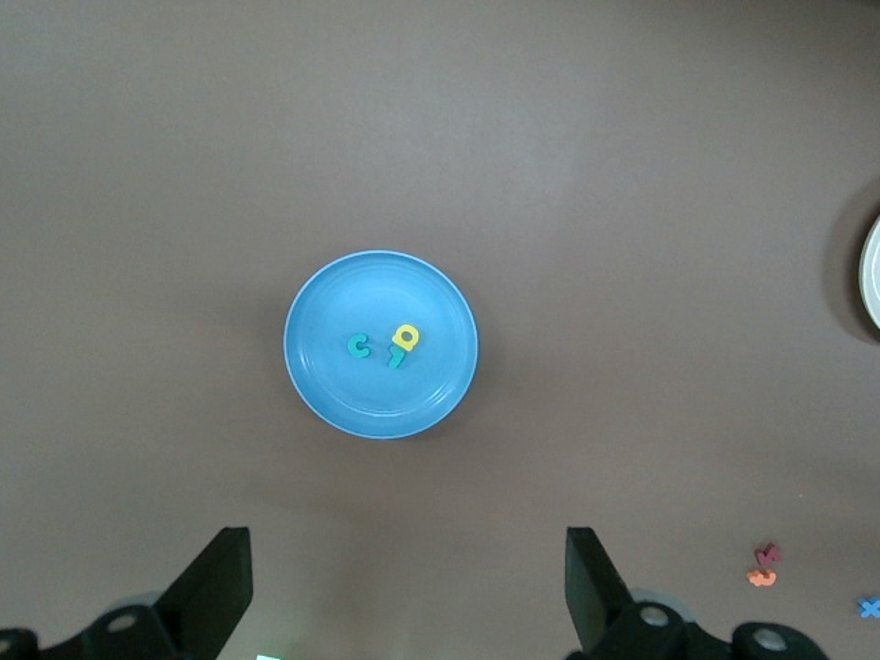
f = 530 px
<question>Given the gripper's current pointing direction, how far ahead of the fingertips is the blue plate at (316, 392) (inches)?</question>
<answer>15.8 inches along the approach axis.</answer>
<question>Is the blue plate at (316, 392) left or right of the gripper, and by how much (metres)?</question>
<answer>For the blue plate at (316, 392): 0.126 metres to the left.</answer>
